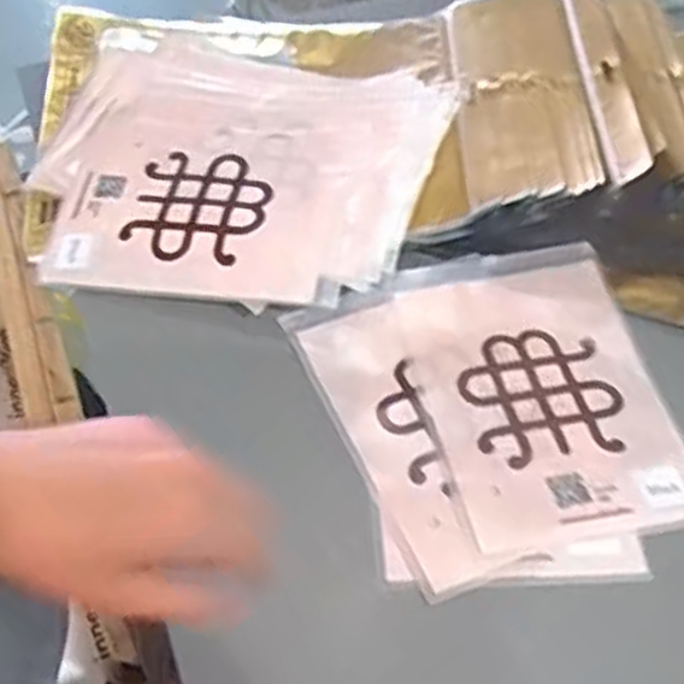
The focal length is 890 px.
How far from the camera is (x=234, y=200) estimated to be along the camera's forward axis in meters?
0.639

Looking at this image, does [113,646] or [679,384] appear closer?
[679,384]

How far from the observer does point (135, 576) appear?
1.202 ft

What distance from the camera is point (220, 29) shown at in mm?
770

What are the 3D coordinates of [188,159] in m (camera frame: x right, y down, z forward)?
(-0.117, -0.139, 0.672)

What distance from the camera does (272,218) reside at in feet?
2.075

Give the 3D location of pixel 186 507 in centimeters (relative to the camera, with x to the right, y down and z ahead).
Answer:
(-6.4, 6.8, 36.6)

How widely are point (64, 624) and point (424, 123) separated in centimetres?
53.1

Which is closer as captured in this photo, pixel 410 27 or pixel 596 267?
pixel 596 267

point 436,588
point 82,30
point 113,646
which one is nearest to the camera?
point 436,588

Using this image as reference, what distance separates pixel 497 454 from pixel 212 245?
0.243 meters

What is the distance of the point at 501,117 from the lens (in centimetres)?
66.6

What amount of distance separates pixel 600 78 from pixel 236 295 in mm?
311

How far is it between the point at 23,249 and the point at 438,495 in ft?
1.186

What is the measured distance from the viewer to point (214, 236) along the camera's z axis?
2.059ft

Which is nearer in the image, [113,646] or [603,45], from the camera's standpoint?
[603,45]

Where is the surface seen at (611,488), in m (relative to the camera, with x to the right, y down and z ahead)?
(0.162, 0.088, 0.546)

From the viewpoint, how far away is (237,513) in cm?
37.7

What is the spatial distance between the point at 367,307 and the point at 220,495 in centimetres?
28.7

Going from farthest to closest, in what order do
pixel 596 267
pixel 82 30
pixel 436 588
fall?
1. pixel 82 30
2. pixel 596 267
3. pixel 436 588

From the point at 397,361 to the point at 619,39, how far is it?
12.28 inches

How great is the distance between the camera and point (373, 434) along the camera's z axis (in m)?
0.566

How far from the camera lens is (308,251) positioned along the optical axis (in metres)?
0.617
